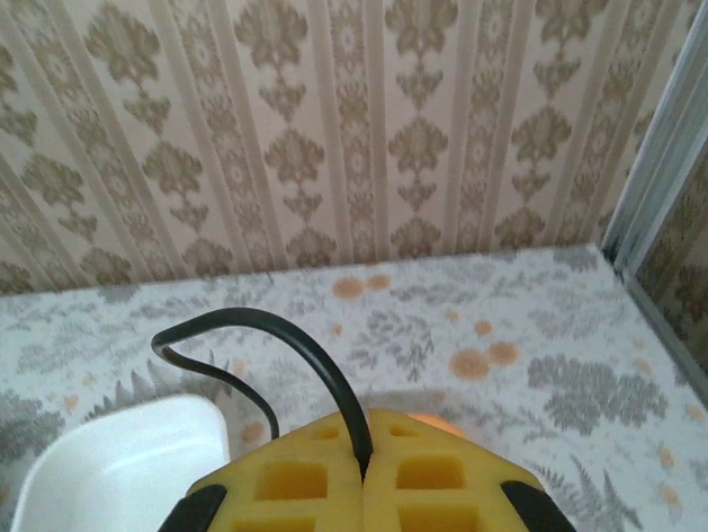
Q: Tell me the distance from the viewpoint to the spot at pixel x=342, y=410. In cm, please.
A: Depth: 7.5 centimetres.
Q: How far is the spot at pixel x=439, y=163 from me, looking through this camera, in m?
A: The camera is 0.518 metres from the spot at pixel x=439, y=163.
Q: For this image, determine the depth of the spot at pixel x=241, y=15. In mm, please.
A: Roughly 401 millimetres from the viewpoint.
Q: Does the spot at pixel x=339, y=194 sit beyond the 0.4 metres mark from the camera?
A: yep
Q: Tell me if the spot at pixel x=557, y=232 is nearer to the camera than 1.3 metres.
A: yep
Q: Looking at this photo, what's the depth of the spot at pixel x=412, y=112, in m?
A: Roughly 0.474 metres.
